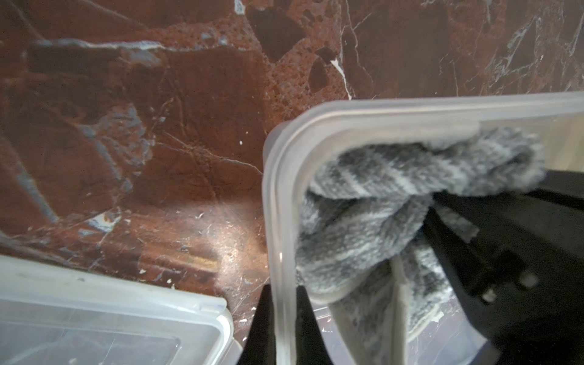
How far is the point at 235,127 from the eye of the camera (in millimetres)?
115

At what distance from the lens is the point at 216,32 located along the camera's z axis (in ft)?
0.33

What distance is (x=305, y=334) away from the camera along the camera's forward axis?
0.07 m

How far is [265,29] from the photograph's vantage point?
108 millimetres

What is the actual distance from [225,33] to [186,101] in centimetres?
3.7

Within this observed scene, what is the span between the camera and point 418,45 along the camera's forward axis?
15.0cm

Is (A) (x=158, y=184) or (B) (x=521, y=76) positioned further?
(B) (x=521, y=76)

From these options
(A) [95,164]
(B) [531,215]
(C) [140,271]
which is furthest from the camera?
(C) [140,271]

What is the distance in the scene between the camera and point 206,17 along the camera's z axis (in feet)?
0.32

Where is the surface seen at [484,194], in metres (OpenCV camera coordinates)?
(0.075, 0.005, 0.079)

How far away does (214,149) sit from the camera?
11.4 cm

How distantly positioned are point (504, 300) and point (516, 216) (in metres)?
0.04

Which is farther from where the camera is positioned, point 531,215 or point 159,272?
point 159,272

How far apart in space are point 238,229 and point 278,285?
57 millimetres

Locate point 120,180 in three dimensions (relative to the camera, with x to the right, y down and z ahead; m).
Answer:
(-0.083, 0.000, 0.100)

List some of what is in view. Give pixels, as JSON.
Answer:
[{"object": "bunched grey cloth", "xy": [363, 218]}]

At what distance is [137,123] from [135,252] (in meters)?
0.07

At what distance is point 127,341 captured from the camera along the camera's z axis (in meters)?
0.12
